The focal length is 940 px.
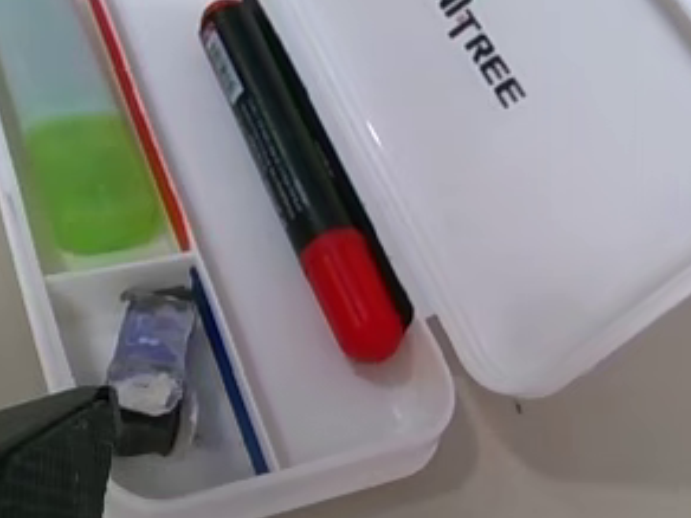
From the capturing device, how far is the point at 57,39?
0.272 m

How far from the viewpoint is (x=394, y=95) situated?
272 millimetres

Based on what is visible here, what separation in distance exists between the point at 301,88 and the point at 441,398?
0.329 ft

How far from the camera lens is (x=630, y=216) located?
20.5 centimetres

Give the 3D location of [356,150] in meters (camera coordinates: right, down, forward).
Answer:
(0.003, -0.031, 0.269)

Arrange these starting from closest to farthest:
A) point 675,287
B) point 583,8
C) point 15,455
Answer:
point 15,455 < point 675,287 < point 583,8

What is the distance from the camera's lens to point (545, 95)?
0.231 metres

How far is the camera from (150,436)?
212mm

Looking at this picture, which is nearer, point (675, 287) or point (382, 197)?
point (675, 287)

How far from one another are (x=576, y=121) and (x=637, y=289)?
0.150 ft

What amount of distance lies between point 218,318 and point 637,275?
10.0 centimetres

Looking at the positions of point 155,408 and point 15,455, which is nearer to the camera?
point 15,455

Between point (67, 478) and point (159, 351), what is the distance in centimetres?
13.8

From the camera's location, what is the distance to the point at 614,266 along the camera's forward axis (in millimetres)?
205

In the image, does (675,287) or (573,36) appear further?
(573,36)

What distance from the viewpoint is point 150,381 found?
0.217m

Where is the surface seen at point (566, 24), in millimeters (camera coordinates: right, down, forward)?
(54, -56, 230)

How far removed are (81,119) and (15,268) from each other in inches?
1.71

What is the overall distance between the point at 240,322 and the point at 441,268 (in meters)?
0.055

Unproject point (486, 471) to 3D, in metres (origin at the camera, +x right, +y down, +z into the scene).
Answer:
(0.036, 0.054, 0.235)

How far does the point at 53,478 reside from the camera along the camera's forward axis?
8.2 centimetres

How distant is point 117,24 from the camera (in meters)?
0.299

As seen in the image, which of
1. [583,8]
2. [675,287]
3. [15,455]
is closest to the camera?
[15,455]
